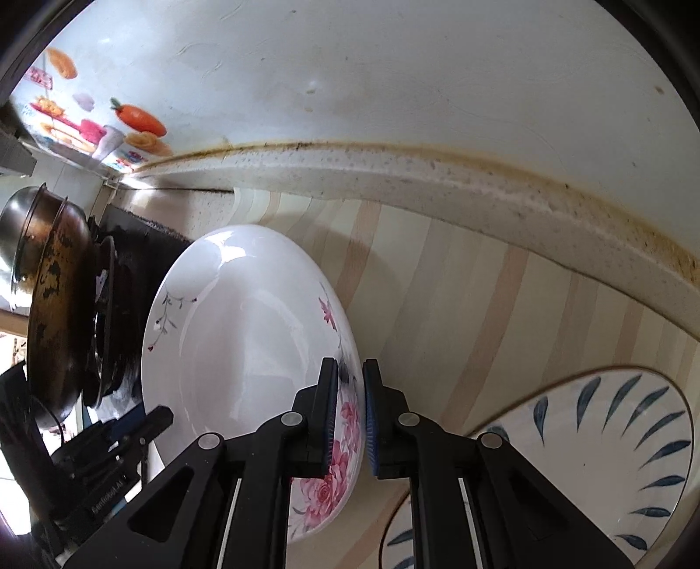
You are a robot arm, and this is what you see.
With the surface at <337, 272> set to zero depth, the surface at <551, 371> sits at -2.2 inches.
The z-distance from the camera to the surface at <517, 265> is 4.5 inches.
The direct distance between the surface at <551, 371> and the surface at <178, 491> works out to 6.0 inches.
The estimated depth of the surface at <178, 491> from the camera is 1.8 inches.
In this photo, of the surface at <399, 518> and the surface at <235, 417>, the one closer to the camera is the surface at <399, 518>.
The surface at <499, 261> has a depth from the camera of 4.7 inches.
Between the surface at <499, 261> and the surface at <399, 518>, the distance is 5.9 inches.
